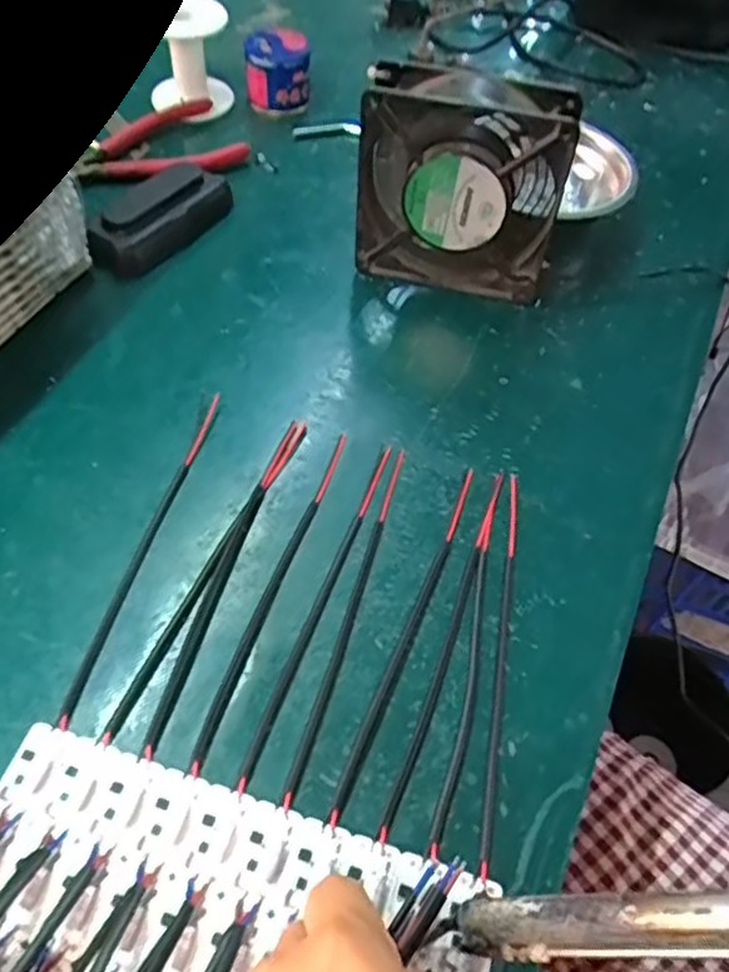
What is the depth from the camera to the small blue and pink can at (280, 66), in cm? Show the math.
Edges: (276, 27), (276, 116)
True span parallel to the image plane ≈ 7.2 cm
Span in the image = 116 − 27 = 89 px
Focal length ≈ 730 px
Distance = focal length × true span / span in the image = 730 × 7.2 / 89 = 59.1 cm
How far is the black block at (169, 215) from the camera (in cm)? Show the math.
Edges: (93, 263), (225, 177)
True span parallel to the image plane ≈ 10.5 cm
Span in the image = √((225 − 93)² + (263 − 177)²) = 158 px
Distance = focal length × true span / span in the image = 730 × 10.5 / 158 = 48.5 cm
